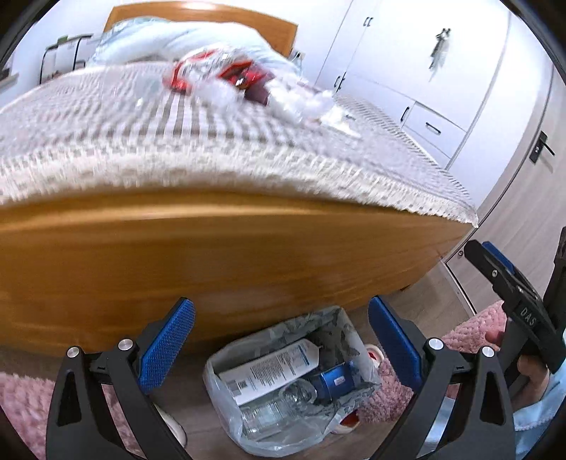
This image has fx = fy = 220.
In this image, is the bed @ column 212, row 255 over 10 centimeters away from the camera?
Yes.
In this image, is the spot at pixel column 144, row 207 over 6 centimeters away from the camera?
Yes.
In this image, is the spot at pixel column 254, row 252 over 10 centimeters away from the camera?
Yes.
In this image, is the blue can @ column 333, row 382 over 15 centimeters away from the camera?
Yes.
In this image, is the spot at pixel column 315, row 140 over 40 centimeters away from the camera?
No.
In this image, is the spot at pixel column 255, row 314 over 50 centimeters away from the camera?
No.
